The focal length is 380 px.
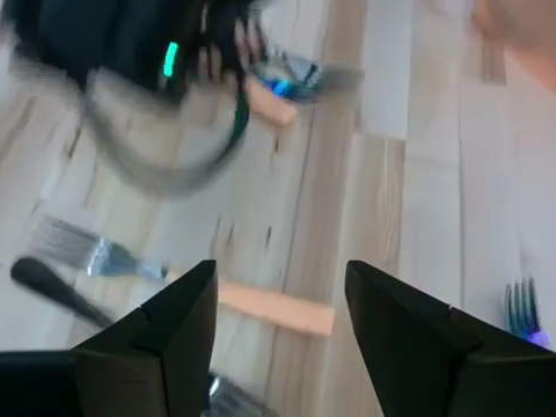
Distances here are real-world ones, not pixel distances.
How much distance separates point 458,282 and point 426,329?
0.225 metres

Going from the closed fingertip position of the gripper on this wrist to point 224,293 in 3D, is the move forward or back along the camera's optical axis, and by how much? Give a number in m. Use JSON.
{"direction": "forward", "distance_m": 0.128}

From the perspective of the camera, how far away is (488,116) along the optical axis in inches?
13.05

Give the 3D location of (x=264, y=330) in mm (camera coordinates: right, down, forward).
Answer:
(-9, 78, 239)

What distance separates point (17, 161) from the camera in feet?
0.868

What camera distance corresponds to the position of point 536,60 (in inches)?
13.88

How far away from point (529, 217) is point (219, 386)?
0.257 m

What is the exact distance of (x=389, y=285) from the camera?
8.9cm

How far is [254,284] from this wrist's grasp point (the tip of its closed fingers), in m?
0.145

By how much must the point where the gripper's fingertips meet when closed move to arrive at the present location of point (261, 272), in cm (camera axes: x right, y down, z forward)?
(-1.3, 2.3, 14.4)

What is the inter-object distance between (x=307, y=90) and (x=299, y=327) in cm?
19.4

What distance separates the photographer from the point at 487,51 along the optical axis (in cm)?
36.2

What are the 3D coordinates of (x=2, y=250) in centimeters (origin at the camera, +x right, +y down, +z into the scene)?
(-18.6, 2.9, 23.8)

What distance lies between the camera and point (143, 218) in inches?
10.22

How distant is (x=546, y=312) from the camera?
0.267 meters

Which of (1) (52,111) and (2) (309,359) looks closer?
(2) (309,359)

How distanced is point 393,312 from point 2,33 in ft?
1.291

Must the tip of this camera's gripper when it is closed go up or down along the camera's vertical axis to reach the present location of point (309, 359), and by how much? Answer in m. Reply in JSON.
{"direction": "down", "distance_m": 0.075}

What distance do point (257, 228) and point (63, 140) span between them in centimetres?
16.5

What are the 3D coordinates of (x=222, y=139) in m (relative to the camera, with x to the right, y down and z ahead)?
(-0.044, -0.054, 0.293)

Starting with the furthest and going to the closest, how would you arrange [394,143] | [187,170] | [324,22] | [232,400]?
1. [324,22]
2. [394,143]
3. [187,170]
4. [232,400]

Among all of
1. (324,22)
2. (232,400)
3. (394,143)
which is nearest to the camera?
(232,400)

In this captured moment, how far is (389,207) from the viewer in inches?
11.26

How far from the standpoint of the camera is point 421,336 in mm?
70

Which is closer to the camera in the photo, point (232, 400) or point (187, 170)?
point (232, 400)

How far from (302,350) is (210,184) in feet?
0.432
